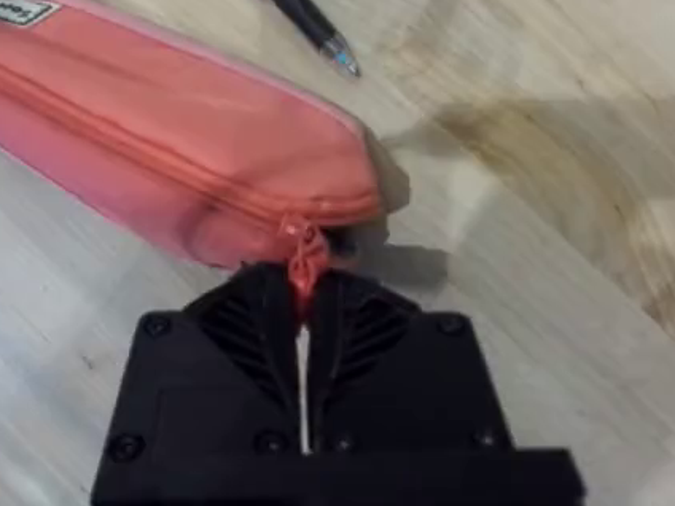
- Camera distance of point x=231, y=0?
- 25.4 centimeters.
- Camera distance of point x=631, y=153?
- 23.6 centimeters.
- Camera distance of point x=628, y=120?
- 23.4 centimeters.
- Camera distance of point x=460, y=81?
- 24.3 centimeters.
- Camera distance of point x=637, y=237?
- 24.1 centimeters.
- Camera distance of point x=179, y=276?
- 28.4 centimeters.
